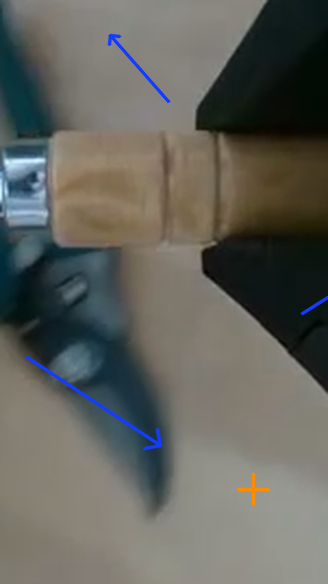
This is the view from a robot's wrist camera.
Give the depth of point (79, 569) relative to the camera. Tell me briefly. Roughly 22.4 centimeters from the viewpoint.
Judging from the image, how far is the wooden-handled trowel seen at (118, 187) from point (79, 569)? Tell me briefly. Roughly 16.7 centimeters in a straight line.
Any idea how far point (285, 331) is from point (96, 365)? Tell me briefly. Estimated: 13.4 centimeters.
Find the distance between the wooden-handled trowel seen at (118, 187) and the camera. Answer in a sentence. The wooden-handled trowel seen at (118, 187) sits about 9.2 centimeters away.
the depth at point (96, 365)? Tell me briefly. Roughly 20.8 centimeters from the viewpoint.
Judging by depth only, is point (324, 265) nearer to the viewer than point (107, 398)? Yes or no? yes
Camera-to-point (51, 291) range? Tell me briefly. Depth: 21.2 centimeters.
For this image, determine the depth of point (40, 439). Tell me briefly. 22.8 centimeters, roughly.
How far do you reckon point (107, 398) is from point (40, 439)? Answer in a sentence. I get 3.4 centimeters.
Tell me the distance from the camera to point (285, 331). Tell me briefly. Close to 7.8 centimeters.
